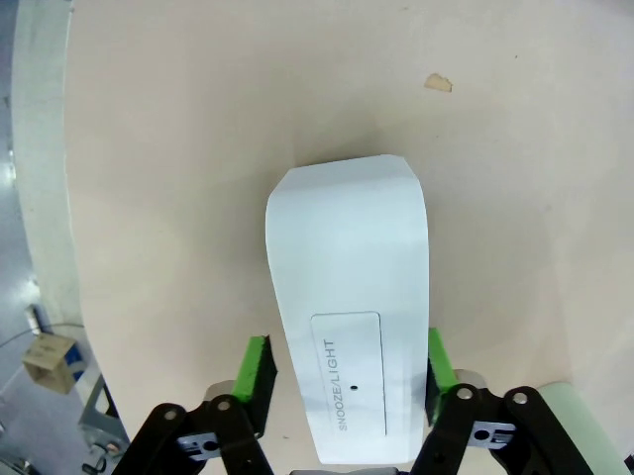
Camera distance of the white clock at (x=347, y=238)? -> Roughly 3.8 inches
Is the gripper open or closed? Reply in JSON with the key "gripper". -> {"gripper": "open"}
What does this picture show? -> A white device with a snooze/light button lies on a pale tabletop between the two green-tipped fingers of a black gripper, with a floor and some clutter visible at the left.
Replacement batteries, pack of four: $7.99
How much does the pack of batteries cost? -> $7.99
Identify whichever of the point at (x=326, y=230) and the point at (x=435, y=225) lies farther from the camera. -> The point at (x=435, y=225)
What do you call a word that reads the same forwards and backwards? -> A word that reads the same in both directions is called a palindrome.
